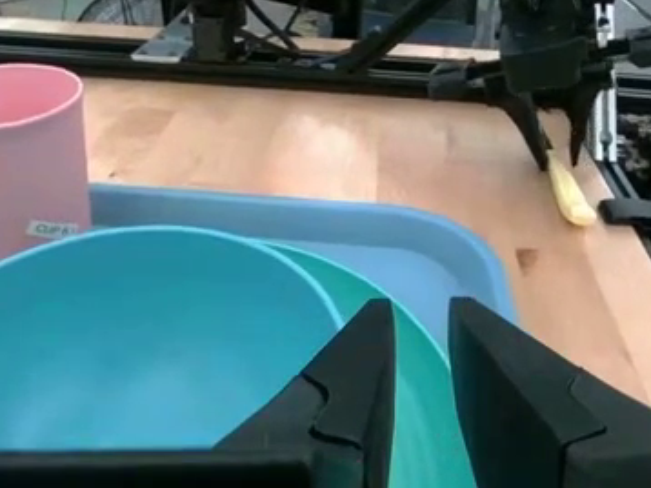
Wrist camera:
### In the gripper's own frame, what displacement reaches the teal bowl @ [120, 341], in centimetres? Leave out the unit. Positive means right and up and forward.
[-10.9, -7.5, 11.1]

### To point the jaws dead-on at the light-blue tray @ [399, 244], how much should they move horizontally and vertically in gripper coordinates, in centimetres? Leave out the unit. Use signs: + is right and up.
[1.3, -9.4]

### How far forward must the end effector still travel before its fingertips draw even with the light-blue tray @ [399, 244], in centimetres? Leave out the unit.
25.7

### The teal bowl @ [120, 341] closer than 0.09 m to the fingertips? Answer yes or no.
No.

